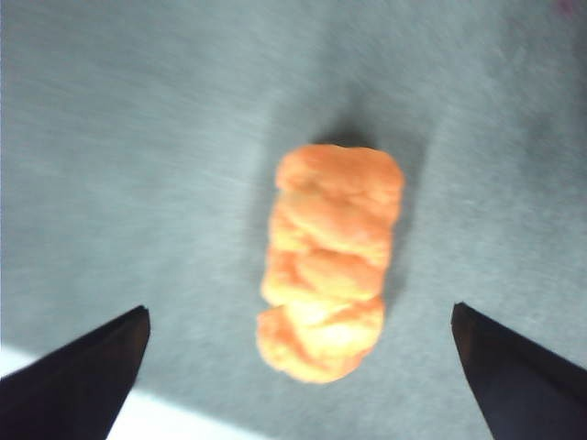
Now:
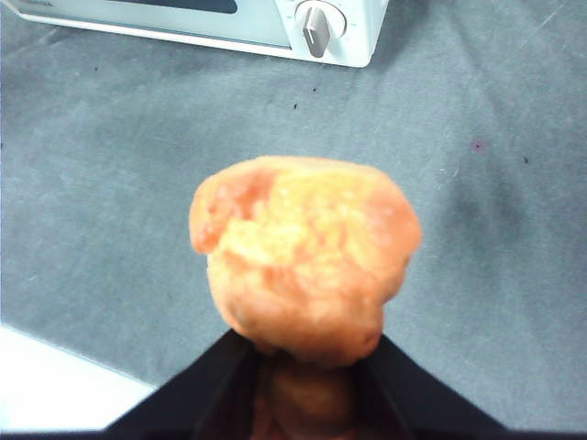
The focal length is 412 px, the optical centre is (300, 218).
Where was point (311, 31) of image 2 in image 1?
out of view
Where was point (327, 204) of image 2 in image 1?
moved
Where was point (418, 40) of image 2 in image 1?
out of view
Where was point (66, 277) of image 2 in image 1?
out of view
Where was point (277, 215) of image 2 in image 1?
moved
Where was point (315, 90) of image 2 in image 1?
out of view
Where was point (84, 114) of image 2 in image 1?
out of view
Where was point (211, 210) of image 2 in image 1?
moved
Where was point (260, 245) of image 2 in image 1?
moved
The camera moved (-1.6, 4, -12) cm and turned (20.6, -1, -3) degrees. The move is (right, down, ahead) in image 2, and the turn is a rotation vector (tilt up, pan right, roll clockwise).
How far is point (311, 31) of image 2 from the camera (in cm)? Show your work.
Match in image 1: out of view, so can't triangulate
Estimated depth ≈ 27.6 cm
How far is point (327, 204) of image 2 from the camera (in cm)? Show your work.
Match in image 1: it moved, so can't triangulate
Estimated depth ≈ 8.6 cm
